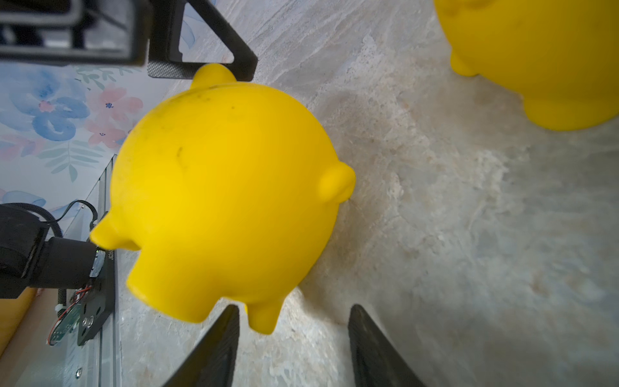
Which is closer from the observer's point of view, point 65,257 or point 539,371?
point 539,371

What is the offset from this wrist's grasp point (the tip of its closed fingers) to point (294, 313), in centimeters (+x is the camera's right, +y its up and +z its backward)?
(-0.2, -1.9, -3.8)

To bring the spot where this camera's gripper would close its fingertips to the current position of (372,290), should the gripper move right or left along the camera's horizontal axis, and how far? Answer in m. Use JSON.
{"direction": "right", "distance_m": 0.040}

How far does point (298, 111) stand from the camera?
0.312 feet

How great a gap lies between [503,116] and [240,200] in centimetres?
13.1

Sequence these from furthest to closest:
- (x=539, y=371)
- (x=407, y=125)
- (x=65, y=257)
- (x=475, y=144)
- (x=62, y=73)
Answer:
(x=62, y=73), (x=65, y=257), (x=407, y=125), (x=475, y=144), (x=539, y=371)

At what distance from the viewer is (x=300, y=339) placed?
12.6cm

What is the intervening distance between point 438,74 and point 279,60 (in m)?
0.167

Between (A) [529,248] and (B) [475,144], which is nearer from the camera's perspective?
(A) [529,248]

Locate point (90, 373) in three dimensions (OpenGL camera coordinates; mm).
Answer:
(-234, -192, -246)

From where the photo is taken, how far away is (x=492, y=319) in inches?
3.41

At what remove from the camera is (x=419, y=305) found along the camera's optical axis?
0.101 m

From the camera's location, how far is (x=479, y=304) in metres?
0.090

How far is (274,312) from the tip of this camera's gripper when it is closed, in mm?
11

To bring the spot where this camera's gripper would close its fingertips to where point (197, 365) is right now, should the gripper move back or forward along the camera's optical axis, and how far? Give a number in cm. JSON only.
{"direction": "back", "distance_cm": 3.2}

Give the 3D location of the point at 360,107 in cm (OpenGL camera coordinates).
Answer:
(4.7, 5.8, -15.7)

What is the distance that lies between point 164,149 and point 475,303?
137 mm

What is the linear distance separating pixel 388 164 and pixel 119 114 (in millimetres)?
606

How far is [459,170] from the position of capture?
0.359ft

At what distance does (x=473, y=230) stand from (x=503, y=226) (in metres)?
0.010

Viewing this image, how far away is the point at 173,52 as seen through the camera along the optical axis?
14.7 centimetres

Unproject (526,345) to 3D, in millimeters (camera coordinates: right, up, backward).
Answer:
(85, -52, -80)

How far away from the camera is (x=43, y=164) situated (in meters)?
0.478

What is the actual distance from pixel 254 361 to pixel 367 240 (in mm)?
101

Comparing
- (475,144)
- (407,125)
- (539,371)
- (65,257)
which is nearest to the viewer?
(539,371)

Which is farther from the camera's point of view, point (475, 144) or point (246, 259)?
point (475, 144)

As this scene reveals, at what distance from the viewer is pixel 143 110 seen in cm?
51.5
